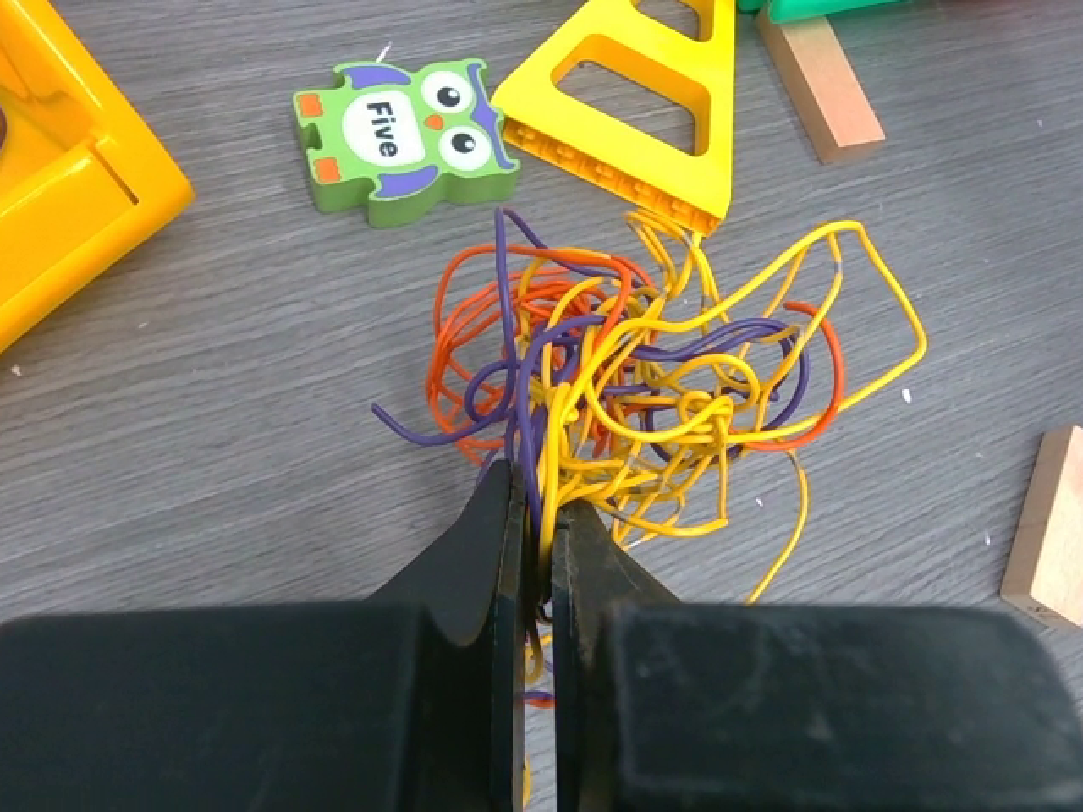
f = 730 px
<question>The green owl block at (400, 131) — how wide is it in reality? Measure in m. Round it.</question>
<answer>Roughly 0.07 meters.</answer>
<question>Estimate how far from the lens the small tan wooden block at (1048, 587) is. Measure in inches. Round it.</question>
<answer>10 inches or so.</answer>
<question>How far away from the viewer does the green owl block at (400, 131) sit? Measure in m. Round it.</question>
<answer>Roughly 0.25 meters.</answer>
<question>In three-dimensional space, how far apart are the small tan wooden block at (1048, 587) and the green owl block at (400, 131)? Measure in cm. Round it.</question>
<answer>Roughly 28 centimeters in a straight line.</answer>
